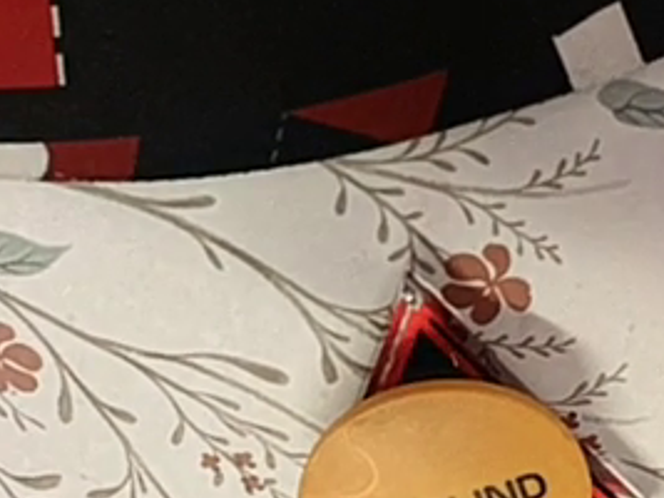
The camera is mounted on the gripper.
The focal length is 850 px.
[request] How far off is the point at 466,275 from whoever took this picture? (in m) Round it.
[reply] 0.13 meters.
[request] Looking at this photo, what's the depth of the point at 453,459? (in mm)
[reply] 131 millimeters.
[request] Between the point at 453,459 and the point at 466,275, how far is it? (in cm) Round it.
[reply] 3 centimeters.
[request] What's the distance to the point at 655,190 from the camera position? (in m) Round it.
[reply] 0.13 meters.
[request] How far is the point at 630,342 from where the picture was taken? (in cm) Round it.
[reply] 14 centimeters.
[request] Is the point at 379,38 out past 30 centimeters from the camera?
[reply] No.
